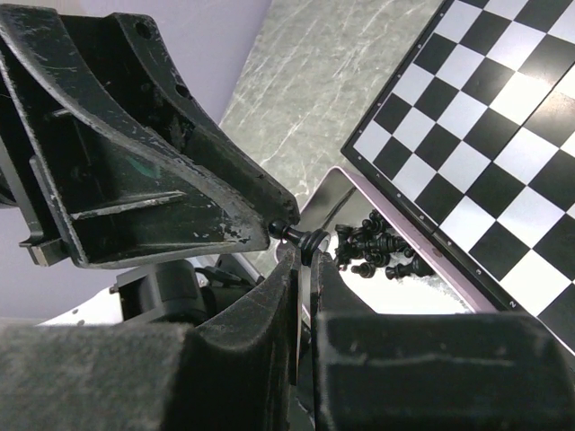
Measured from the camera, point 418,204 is 12.6 in away.
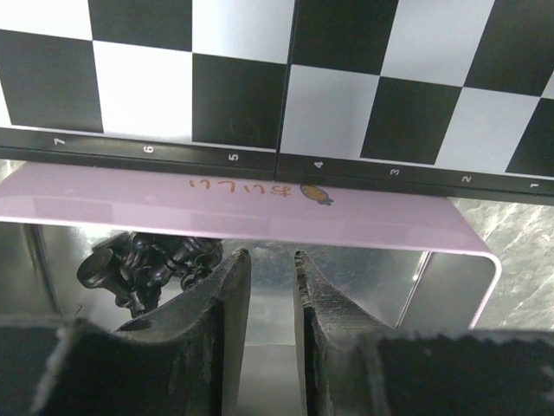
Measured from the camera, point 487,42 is 4.9 in away.
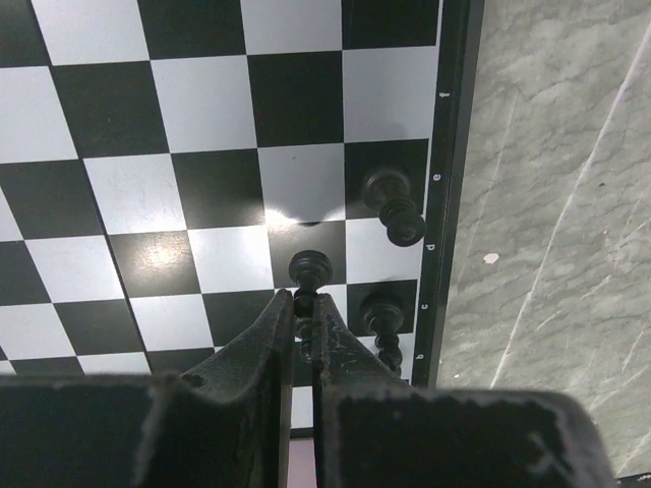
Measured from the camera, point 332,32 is 5.6 in away.
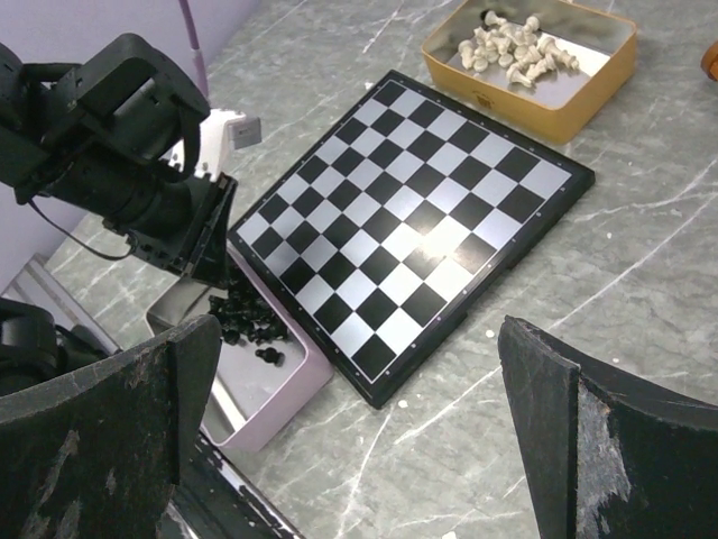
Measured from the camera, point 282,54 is 28.3 in away.
